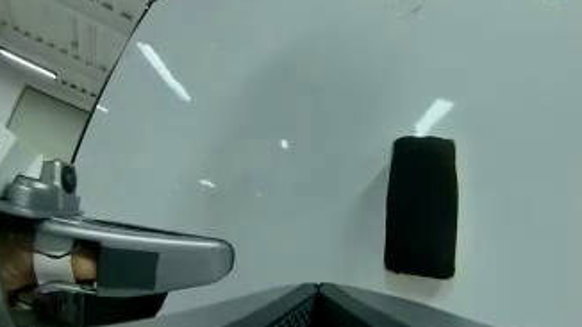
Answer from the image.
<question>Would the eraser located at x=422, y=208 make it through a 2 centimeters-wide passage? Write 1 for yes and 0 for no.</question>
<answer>0</answer>
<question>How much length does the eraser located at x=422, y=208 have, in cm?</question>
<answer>about 11 centimeters</answer>
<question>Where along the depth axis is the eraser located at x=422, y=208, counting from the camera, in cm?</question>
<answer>about 21 centimeters</answer>
